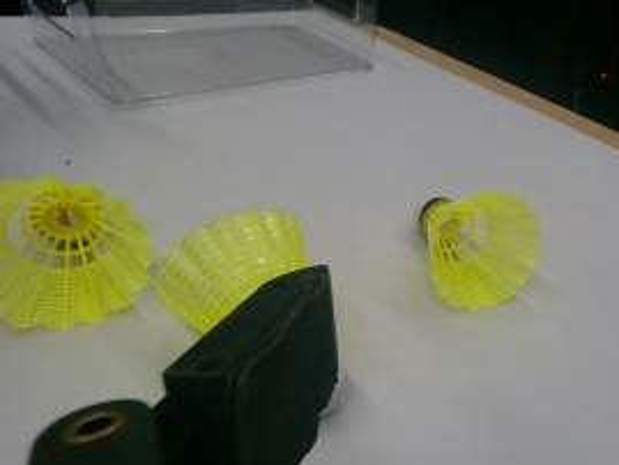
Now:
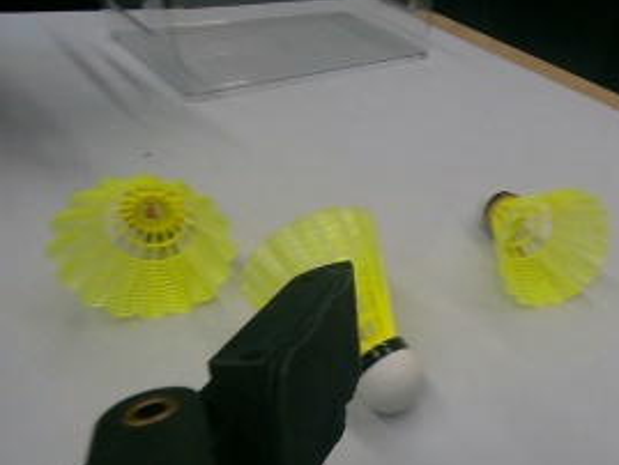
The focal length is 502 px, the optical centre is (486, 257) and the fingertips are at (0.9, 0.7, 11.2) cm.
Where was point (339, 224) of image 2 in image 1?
[259, 226]
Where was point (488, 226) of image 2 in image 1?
[423, 231]
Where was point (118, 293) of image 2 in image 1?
[22, 302]
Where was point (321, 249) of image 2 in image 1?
[239, 251]
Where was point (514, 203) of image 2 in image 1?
[446, 207]
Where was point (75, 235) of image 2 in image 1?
out of view
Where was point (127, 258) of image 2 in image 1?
[35, 267]
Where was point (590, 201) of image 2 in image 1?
[520, 204]
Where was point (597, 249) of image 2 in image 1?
[529, 252]
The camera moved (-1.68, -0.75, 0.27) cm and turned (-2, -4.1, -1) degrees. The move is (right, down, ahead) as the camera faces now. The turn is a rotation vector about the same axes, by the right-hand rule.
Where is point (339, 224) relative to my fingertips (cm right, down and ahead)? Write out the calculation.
In image 1: (259, 226)
Lens distortion: small
Corrected for the turn = (259, 226) rotated by (2, 4.1, 1) degrees = (301, 206)
Disparity in x = 301 - 339 = -38 px
Pixels from centre = 301 - 486 = -185 px
Depth = (focal length * move right - pixels from centre * move ahead) / disparity = (502 * (-1.68) - (-185) * 0.27) / (-38) = (-843.36 - (-49.95)) / (-38) = -793.41 / (-38) = 20.9 cm
Right of the camera = (x - centre x) * depth / focal length = (339 - 486) * 20.9 / 502 = -6.1 cm
Down from the camera = (y - centre y) * depth / focal length = (224 - 257) * 20.9 / 502 = -1.4 cm
Offset = (right, down, depth) - fingertips = (-6.1, -1.4, 20.9) - (0.9, 0.7, 11.2) = (-7.0, -2.1, 9.7) cm
Between the fingers? no
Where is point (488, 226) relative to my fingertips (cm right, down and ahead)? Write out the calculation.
In image 1: (423, 231)
Lens distortion: small
Corrected for the turn = (423, 231) rotated by (2, 4.1, 1) degrees = (460, 213)
Disparity in x = 460 - 488 = -28 px
Pixels from centre = 460 - 486 = -26 px
Depth = (focal length * move right - pixels from centre * move ahead) / disparity = (502 * (-1.68) - (-26) * 0.27) / (-28) = (-843.36 - (-7.02)) / (-28) = -836.34 / (-28) = 29.9 cm
Right of the camera = (x - centre x) * depth / focal length = (488 - 486) * 29.9 / 502 = 0.1 cm
Down from the camera = (y - centre y) * depth / focal length = (226 - 257) * 29.9 / 502 = -1.8 cm
Offset = (right, down, depth) - fingertips = (0.1, -1.8, 29.9) - (0.9, 0.7, 11.2) = (-0.8, -2.5, 18.7) cm
Between the fingers? no
